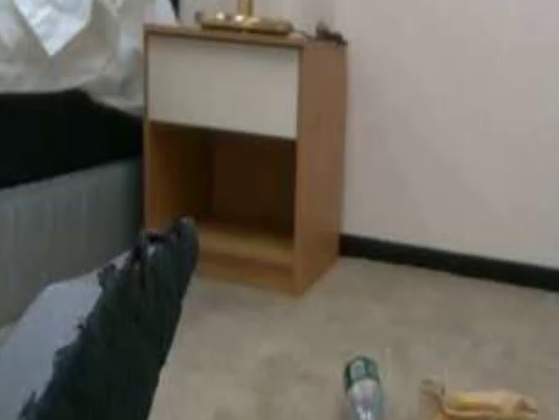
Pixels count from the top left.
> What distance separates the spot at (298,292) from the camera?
138 cm
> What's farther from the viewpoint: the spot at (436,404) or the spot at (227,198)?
the spot at (227,198)
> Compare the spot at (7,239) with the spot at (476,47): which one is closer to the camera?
the spot at (7,239)
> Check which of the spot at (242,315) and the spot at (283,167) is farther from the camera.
the spot at (283,167)
